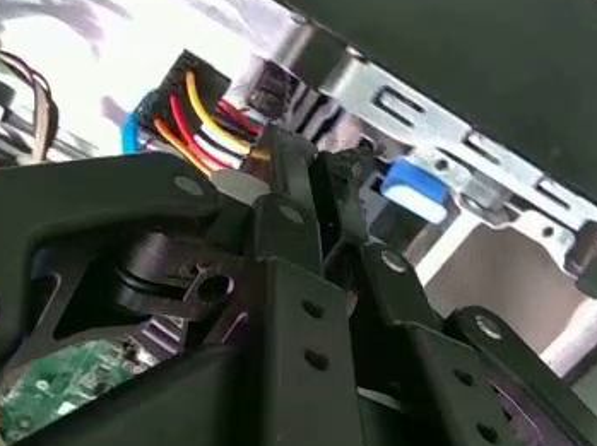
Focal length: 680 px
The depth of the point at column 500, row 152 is 162 millimetres.
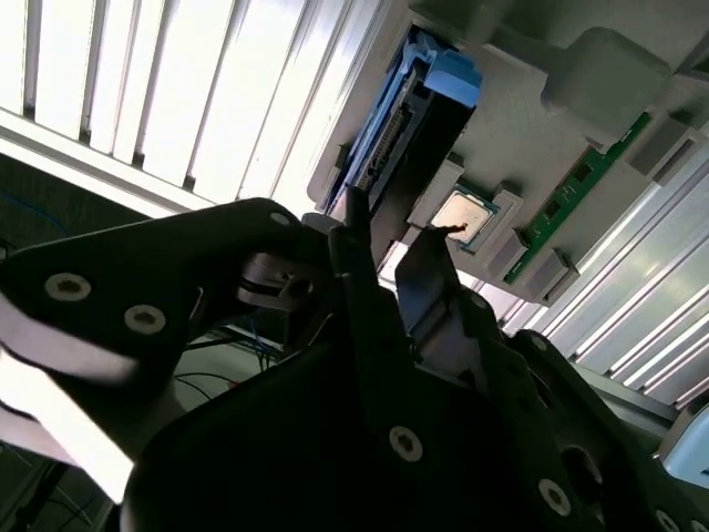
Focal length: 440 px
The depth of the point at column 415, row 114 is 140 millimetres.
